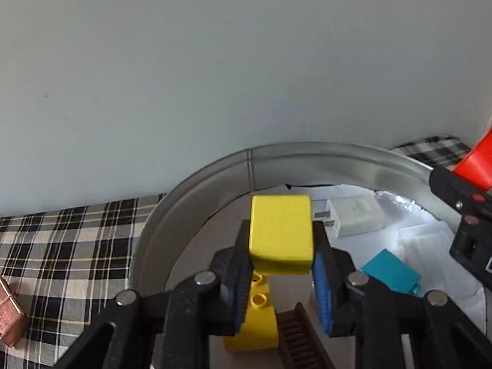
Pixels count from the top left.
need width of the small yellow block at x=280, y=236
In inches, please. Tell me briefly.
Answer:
The physical width of the small yellow block at x=280, y=236 comes out to 1.0 inches.
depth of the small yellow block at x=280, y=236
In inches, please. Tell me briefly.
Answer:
The distance between the lens and the small yellow block at x=280, y=236 is 3.9 inches.
